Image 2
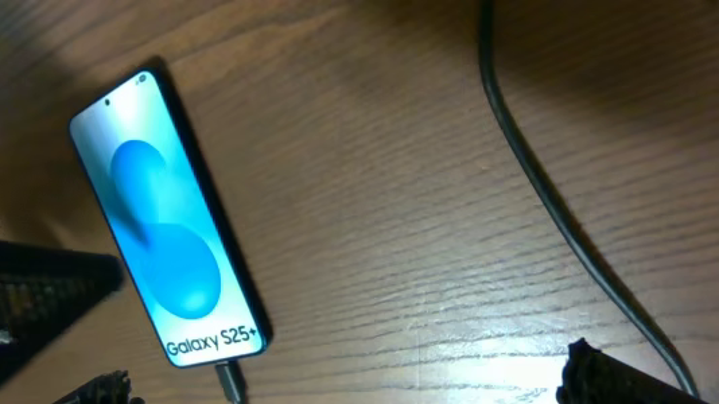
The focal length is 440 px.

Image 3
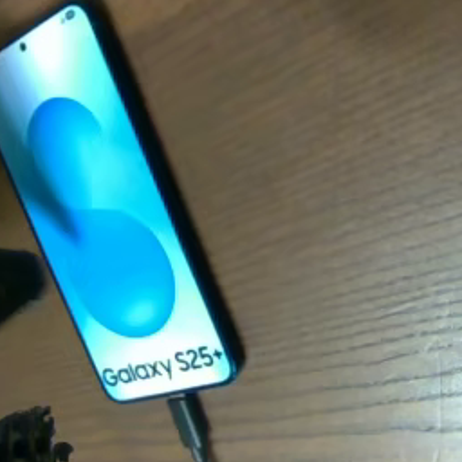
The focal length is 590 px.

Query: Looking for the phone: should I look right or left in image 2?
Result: left
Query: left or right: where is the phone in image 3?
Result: left
